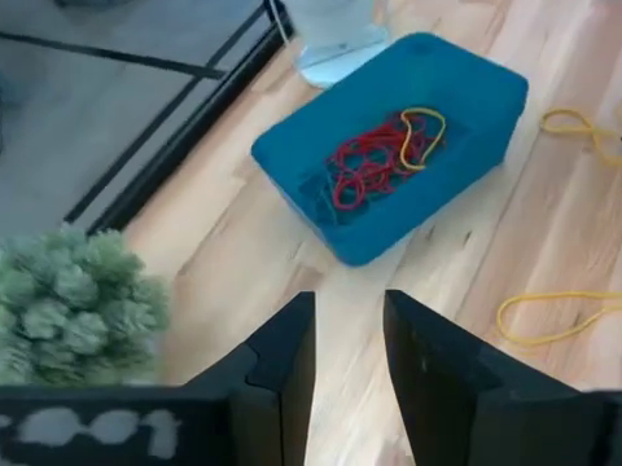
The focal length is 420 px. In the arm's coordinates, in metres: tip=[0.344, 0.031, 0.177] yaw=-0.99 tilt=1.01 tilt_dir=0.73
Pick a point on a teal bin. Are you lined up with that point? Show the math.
Teal bin: pixel (397, 135)
Spot straight below the gripper: (402, 447)
Offset right in the picture ≈ 0.027 m
Offset up in the picture ≈ 0.251 m
Picture right, in the arm's axes = (cos(yaw), sin(yaw)) = (cos(-0.99), sin(-0.99)) = (0.549, -0.836)
Picture up, in the arm's axes = (-sin(yaw), cos(yaw)) = (0.836, 0.549)
Move = offset right × picture right + offset up × picture up = 0.027 × (0.549, -0.836) + 0.251 × (0.836, 0.549) = (0.225, 0.115) m
New position = tip + move = (0.344, 0.031) + (0.225, 0.115) = (0.569, 0.146) m
Distance to move = √(0.225² + 0.115²) = 0.253 m
Lined up (within 0.02 m)? 0.253 ≥ 0.02, so no
